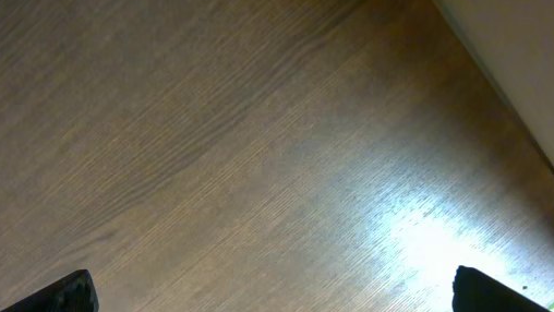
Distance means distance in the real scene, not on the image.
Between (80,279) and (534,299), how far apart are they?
472mm

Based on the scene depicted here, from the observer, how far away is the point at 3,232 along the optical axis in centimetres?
32.4

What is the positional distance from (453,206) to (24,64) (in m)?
0.436

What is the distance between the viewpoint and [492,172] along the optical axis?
14.64 inches

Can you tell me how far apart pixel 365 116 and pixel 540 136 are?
17.7 centimetres

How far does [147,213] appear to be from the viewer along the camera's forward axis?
0.337 meters

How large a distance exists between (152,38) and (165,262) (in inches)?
8.40

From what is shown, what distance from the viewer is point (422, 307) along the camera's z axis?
382 mm

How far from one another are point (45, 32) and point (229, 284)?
0.292 metres

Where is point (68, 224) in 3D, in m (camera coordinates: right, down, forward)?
(-0.200, 0.065, 0.329)

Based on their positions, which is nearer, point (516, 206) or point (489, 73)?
point (489, 73)

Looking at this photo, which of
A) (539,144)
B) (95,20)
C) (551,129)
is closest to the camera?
(95,20)

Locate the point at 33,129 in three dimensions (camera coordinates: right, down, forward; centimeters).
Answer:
(-22.4, -2.5, 31.5)

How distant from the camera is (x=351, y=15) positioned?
335 millimetres

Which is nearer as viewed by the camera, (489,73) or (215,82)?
(215,82)

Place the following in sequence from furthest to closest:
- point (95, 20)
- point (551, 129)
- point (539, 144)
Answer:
point (539, 144), point (551, 129), point (95, 20)

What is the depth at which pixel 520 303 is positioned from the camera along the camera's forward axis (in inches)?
2.89

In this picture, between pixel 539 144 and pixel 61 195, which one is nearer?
pixel 61 195

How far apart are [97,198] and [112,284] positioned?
0.088 m

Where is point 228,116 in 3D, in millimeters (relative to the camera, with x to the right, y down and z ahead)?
(-46, -38, 334)

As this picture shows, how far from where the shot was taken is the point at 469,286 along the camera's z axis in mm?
89

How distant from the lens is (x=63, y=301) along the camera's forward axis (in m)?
0.079

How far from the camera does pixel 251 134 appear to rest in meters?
0.339
